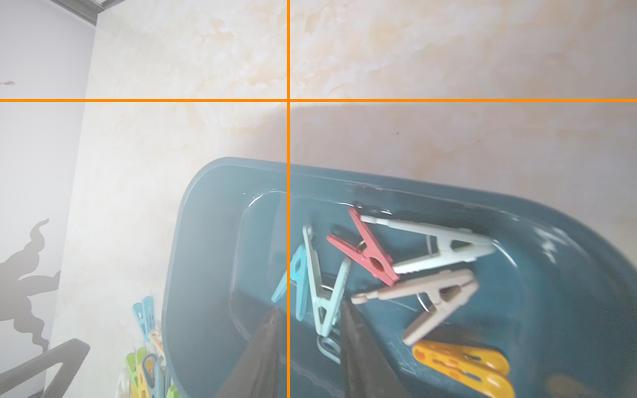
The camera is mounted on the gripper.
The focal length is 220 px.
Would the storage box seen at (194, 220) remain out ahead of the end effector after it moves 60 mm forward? yes
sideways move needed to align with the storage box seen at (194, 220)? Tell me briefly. 98 mm to the left or so.
